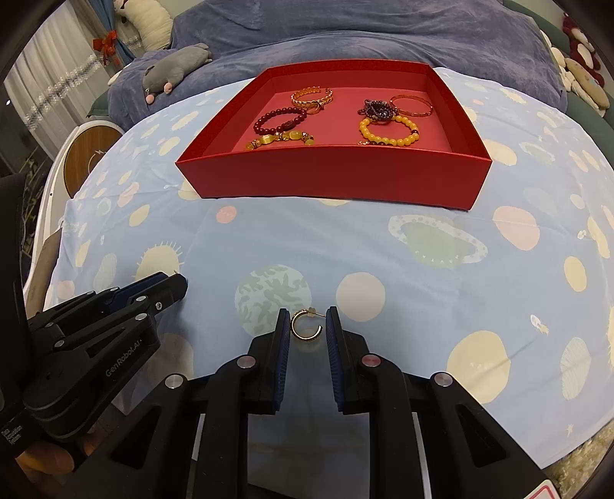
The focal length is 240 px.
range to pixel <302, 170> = 0.157 metres
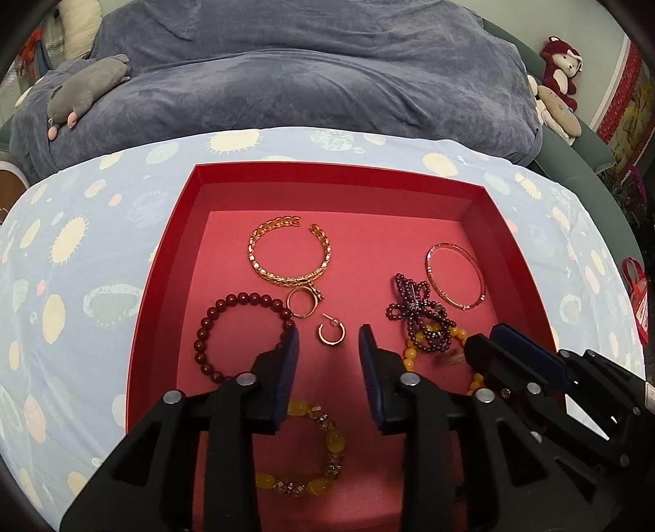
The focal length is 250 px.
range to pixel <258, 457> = 0.107 metres
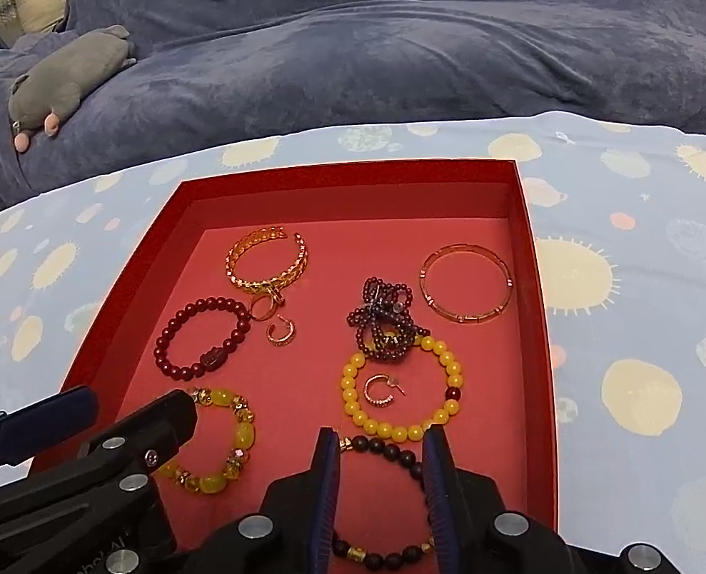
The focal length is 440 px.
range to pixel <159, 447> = 0.118 metres
